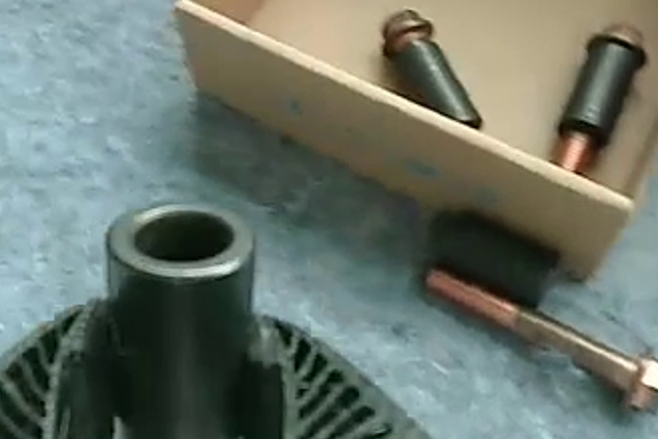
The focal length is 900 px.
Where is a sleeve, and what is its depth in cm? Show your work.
Location: (177, 341)
Opposite edges: (84, 358), (264, 345)
Apparent size = √((264 − 84)² + (358 − 345)²) = 180 px
Physical size ≈ 2.3 cm
Depth = focal length × physical size / apparent size = 900 × 2.3 / 180 = 11.5 cm
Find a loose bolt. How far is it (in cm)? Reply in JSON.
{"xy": [546, 337], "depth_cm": 26.9}
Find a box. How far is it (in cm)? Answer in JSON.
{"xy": [376, 111], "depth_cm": 27.2}
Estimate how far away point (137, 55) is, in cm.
34.8
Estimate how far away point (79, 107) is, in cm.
33.9
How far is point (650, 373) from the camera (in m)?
0.256
